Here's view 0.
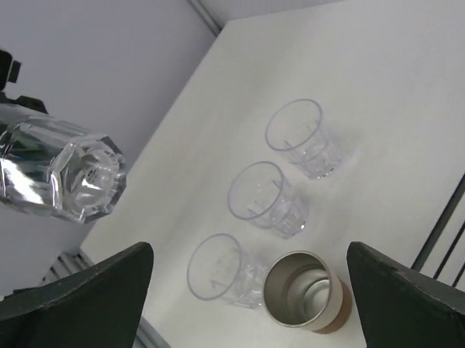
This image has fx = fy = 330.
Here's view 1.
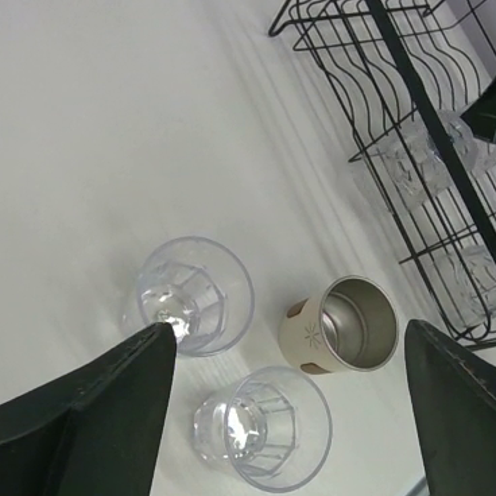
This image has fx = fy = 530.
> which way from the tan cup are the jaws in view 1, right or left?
Left.
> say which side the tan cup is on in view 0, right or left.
Right.
